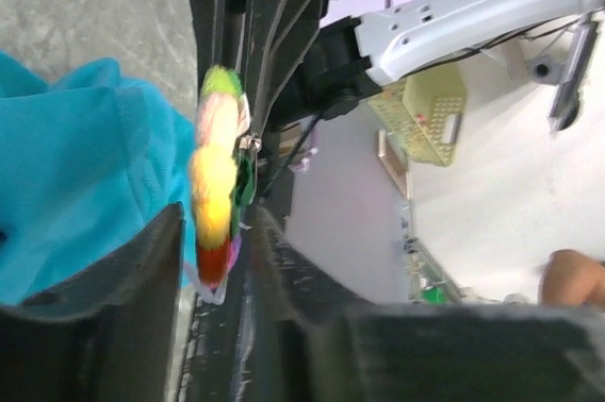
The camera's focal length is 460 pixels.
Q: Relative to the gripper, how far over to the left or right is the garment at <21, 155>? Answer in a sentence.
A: The horizontal offset in the image from the tool tip to the garment at <21, 155> is 85 millimetres left.
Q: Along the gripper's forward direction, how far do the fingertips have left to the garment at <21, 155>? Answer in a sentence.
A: For the fingertips to be even with the garment at <21, 155>, the arm must advance 43 millimetres.
